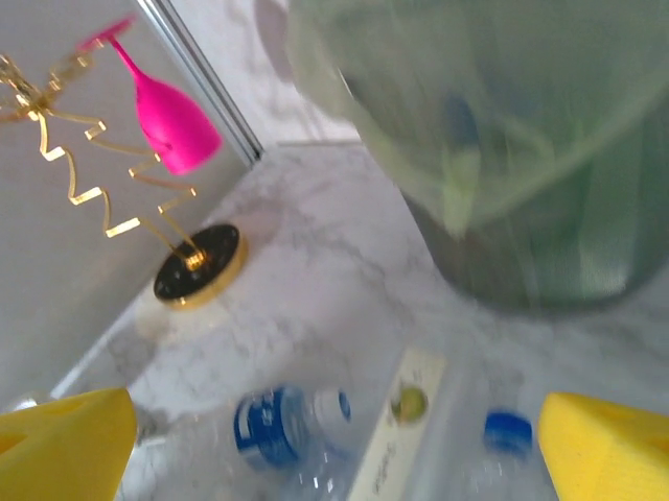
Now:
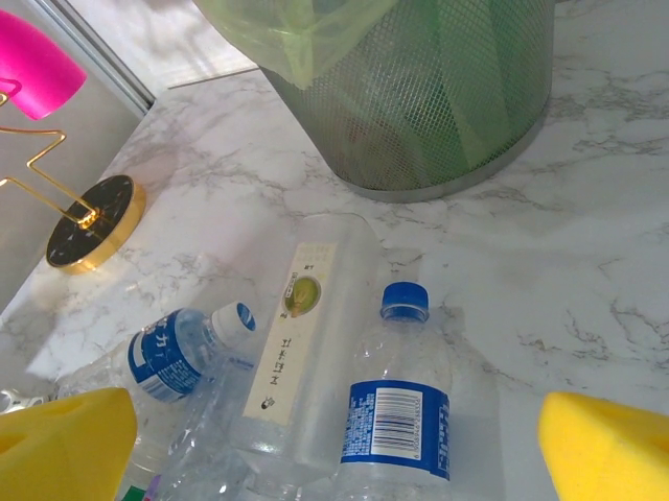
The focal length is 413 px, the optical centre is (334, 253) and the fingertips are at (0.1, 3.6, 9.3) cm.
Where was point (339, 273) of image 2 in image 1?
[445, 391]
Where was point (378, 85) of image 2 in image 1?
[515, 227]
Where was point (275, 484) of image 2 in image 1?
out of view
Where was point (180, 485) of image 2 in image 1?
out of view
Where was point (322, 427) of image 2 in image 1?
out of view
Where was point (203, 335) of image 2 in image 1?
[303, 416]
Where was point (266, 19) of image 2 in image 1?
[431, 171]
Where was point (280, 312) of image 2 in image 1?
[386, 415]
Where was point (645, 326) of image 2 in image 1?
out of view
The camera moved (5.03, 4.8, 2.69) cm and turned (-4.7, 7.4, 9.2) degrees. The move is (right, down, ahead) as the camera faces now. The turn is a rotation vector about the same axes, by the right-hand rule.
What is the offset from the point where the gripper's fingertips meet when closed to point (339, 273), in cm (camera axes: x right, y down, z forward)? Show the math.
Match in image 1: (445, 391)
Lens distortion: small
Without the rotation = (445, 391) rotated by (4.7, -7.4, -9.2) degrees = (405, 337)
Parallax in x = 405 - 339 = 66 px
Pixels from centre = 405 - 334 = 71 px
Depth = (focal length · move right - pixels from centre · move ahead) / parallax = (413 · 5.03 - 71 · 2.69) / 66 = (2077.39 - 190.99) / 66 = 1886.4 / 66 = 28.6 cm
Right of the camera = (x - centre x) · depth / focal length = (339 - 334) · 28.6 / 413 = 0.3 cm
Down from the camera = (y - centre y) · depth / focal length = (273 - 253) · 28.6 / 413 = 1.4 cm
Offset = (right, down, depth) - fingertips = (0.3, 1.4, 28.6) - (0.1, 3.6, 9.3) = (0.2, -2.2, 19.3) cm
If I closed now, would that point be between the fingertips? no
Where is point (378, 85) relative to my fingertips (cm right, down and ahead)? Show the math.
Match in image 1: (515, 227)
Lens distortion: small
Without the rotation = (515, 227) rotated by (4.7, -7.4, -9.2) degrees = (447, 171)
Parallax in y = 171 - 85 = 86 px
Pixels from centre = 171 - 253 = -82 px
Depth = (focal length · move down - pixels from centre · move ahead) / parallax = (413 · 4.8 - (-82) · 2.69) / 86 = (1982.4 - (-220.58)) / 86 = 2202.98 / 86 = 25.6 cm
Right of the camera ≈ 2.8 cm
Down from the camera ≈ -10.6 cm
Offset = (right, down, depth) - fingertips = (2.8, -10.6, 25.6) - (0.1, 3.6, 9.3) = (2.7, -14.2, 16.3) cm
If I closed now, would that point be between the fingertips? no
